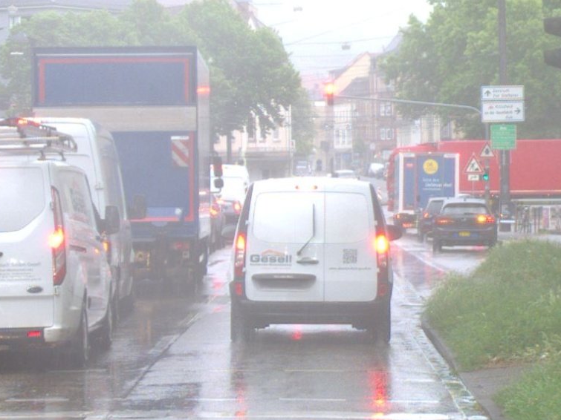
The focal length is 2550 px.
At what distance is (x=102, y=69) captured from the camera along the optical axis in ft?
129

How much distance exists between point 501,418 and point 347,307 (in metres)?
7.69

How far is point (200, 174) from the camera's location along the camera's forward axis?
39331 millimetres

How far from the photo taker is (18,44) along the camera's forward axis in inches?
1548

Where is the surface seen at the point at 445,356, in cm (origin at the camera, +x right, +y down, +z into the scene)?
(173, 153, 2675)

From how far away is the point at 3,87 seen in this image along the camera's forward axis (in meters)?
39.7

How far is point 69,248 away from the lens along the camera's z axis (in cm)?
2296

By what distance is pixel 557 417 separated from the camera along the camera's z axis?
17.2 metres

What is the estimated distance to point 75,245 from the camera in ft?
75.3

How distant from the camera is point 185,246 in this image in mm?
39272

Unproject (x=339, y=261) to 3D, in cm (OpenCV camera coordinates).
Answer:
(62, 54, 2686)

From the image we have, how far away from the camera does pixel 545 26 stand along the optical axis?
17795 millimetres

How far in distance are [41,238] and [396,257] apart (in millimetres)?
5235

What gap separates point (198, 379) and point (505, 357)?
16.4 metres

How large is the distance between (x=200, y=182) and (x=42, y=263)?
16.5m

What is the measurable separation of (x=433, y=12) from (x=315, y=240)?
9.34 m

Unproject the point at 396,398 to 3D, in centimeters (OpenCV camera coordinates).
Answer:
(122, 197, 2685)
